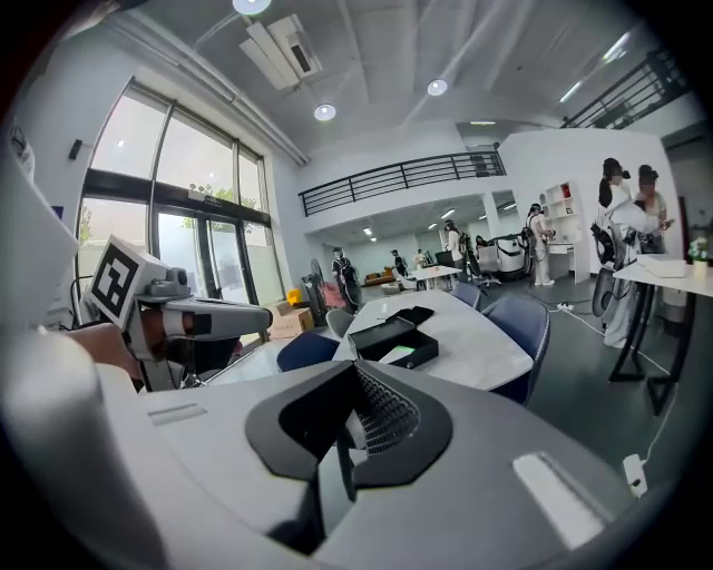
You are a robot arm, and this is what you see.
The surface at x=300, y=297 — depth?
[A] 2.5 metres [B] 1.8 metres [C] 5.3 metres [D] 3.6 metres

D

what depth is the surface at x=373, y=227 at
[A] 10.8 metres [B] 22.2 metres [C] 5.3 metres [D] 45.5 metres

C

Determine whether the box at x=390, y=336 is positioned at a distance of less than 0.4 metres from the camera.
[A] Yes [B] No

B

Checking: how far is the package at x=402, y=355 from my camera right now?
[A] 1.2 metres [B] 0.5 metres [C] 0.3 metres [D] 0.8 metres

B

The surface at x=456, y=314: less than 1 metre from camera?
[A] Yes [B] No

A

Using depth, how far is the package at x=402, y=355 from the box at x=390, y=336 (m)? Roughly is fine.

0.1 metres.

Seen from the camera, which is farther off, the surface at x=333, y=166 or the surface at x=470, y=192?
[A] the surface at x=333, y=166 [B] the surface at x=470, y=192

A

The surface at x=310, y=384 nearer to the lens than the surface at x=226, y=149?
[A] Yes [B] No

A

